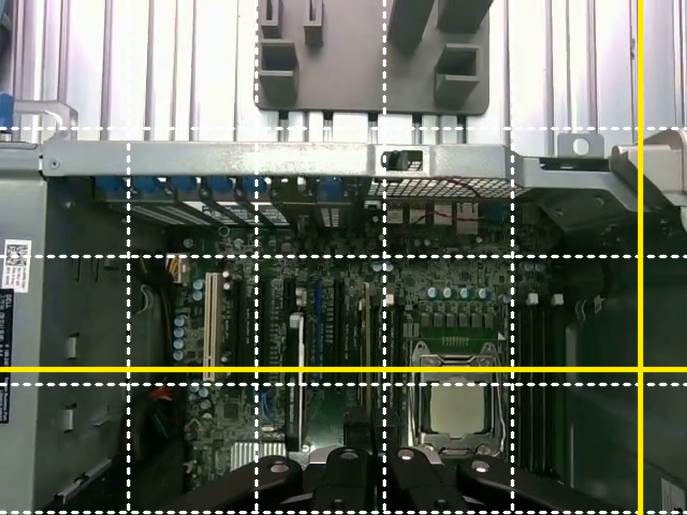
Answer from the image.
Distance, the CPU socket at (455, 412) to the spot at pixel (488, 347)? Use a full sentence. The straight-line distance between the CPU socket at (455, 412) and the spot at pixel (488, 347) is 5.9 centimetres.
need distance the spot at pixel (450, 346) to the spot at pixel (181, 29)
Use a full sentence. Measured in 3D, the distance from the spot at pixel (450, 346) to the spot at pixel (181, 29) is 36.6 centimetres.
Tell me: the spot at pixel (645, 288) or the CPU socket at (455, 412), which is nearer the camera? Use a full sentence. Of the spot at pixel (645, 288) and the CPU socket at (455, 412), the shallower in depth is the spot at pixel (645, 288).
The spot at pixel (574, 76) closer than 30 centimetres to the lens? No.
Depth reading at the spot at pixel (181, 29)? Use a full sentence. The z-distance from the camera to the spot at pixel (181, 29) is 38.1 centimetres.
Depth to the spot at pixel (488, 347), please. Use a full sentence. The depth of the spot at pixel (488, 347) is 34.7 centimetres.
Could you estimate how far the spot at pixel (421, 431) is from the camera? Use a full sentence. From the lens, the spot at pixel (421, 431) is about 34.0 centimetres away.
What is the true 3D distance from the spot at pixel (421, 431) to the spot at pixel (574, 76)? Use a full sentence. Measured point to point, the spot at pixel (421, 431) and the spot at pixel (574, 76) are 34.1 centimetres apart.
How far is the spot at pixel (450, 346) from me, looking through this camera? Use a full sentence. The z-distance from the camera to the spot at pixel (450, 346) is 34.8 centimetres.
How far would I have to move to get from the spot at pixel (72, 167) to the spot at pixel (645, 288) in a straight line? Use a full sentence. The straight-line distance between the spot at pixel (72, 167) and the spot at pixel (645, 288) is 32.4 centimetres.
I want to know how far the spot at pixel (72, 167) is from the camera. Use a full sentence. Seen from the camera, the spot at pixel (72, 167) lies at a depth of 20.2 centimetres.
